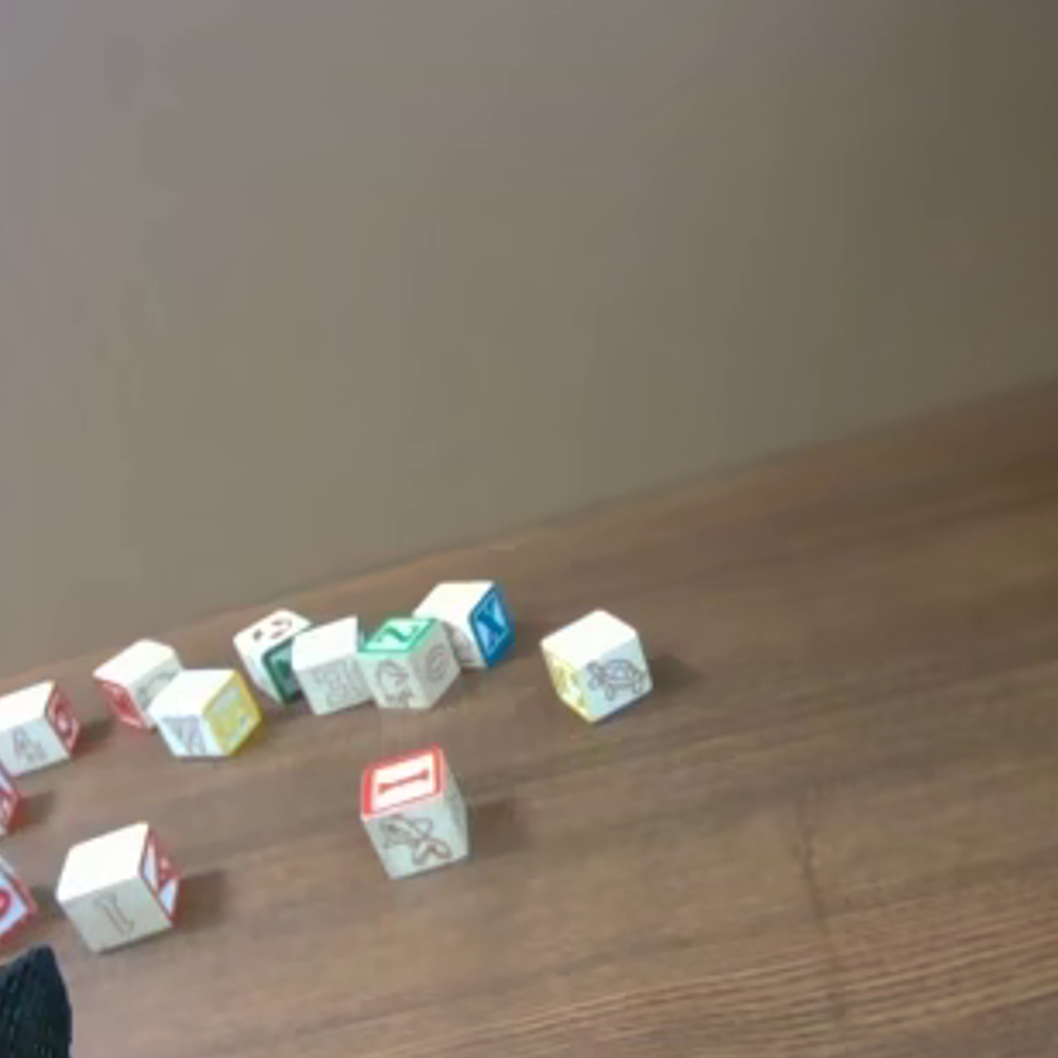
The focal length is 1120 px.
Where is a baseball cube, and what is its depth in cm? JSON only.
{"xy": [407, 788], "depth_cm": 39.2}
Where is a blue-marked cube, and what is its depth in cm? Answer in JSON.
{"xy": [468, 606], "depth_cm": 50.5}
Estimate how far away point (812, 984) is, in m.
0.314
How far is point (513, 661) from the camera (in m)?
0.511
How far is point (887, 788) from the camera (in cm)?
37.5
